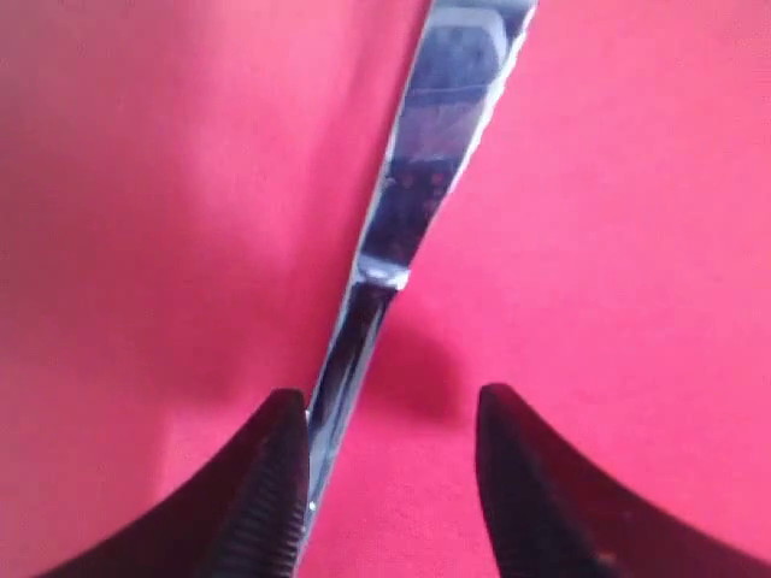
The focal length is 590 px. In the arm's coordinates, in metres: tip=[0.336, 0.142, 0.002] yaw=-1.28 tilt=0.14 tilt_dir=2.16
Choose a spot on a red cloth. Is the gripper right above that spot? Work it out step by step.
Red cloth: at (190, 145)
Going straight down, the gripper lands at: (396, 399)
Offset right in the picture ≈ -0.045 m
Offset up in the picture ≈ 0.053 m
Picture right, in the arm's axes = (cos(yaw), sin(yaw)) = (cos(-1.28), sin(-1.28)) = (0.287, -0.958)
Picture up, in the arm's axes = (-sin(yaw), cos(yaw)) = (0.958, 0.287)
Move = offset right · picture right + offset up · picture up = -0.045 · (0.287, -0.958) + 0.053 · (0.958, 0.287) = (0.038, 0.058) m
New position = tip + move = (0.336, 0.142) + (0.038, 0.058) = (0.374, 0.200) m
Distance to move = √(0.038² + 0.058²) = 0.069 m
Lined up (within 0.02 m)? 0.069 ≥ 0.02, so no
